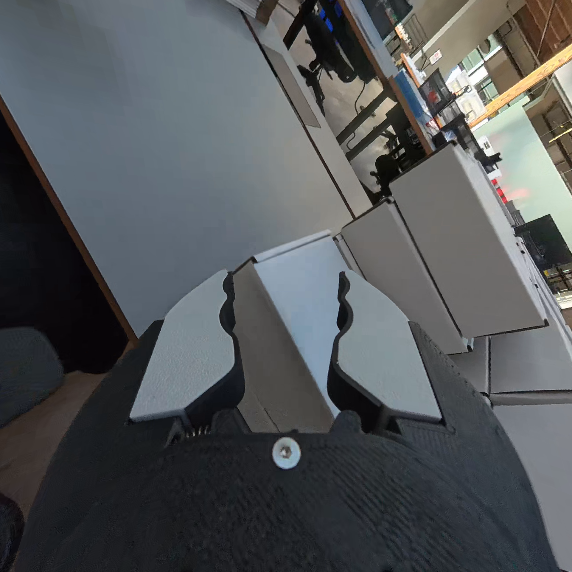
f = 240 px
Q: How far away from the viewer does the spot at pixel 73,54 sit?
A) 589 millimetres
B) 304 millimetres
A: B)
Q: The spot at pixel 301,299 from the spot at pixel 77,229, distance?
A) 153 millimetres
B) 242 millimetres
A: B)
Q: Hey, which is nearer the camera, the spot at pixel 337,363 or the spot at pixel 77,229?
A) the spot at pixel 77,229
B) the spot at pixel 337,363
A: B)
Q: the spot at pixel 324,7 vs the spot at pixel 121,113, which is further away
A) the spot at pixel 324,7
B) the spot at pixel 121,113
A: A)
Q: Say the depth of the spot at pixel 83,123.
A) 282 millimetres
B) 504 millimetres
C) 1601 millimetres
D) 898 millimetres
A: A)
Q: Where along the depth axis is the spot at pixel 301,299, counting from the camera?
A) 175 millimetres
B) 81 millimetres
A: A)
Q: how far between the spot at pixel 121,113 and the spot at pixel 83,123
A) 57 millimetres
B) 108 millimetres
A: A)
